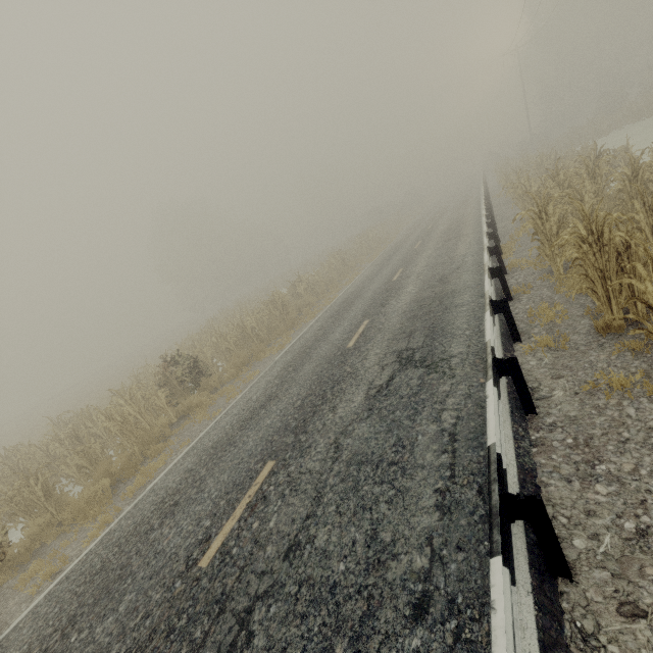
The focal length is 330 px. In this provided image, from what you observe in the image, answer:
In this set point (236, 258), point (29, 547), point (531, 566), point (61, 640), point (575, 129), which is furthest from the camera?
point (236, 258)

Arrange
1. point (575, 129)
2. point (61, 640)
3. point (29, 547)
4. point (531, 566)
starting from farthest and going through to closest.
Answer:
point (575, 129)
point (29, 547)
point (61, 640)
point (531, 566)

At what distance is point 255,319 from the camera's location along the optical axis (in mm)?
16188

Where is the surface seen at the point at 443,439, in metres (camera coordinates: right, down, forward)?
(1.55, 1.49, 4.33)

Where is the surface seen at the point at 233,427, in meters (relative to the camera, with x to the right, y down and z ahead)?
(-2.26, 2.43, 7.90)

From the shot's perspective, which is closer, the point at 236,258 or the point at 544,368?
the point at 544,368

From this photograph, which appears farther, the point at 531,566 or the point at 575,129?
the point at 575,129

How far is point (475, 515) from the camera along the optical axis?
3232 millimetres

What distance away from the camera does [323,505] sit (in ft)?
13.7

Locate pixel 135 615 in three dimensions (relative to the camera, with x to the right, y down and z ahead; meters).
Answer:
(-2.33, 3.52, 3.97)

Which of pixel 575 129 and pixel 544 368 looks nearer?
pixel 544 368

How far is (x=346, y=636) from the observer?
277 cm

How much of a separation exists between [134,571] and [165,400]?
703 cm

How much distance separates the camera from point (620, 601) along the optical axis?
7.72 ft

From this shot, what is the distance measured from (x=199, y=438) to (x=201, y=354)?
6.72 metres

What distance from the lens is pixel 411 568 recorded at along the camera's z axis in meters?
3.03

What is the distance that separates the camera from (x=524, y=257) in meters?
9.48

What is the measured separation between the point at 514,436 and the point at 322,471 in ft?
8.50

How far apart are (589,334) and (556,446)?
2.53 m

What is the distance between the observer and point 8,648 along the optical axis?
4633 mm

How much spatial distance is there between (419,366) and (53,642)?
6.64m

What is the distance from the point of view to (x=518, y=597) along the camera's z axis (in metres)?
2.53
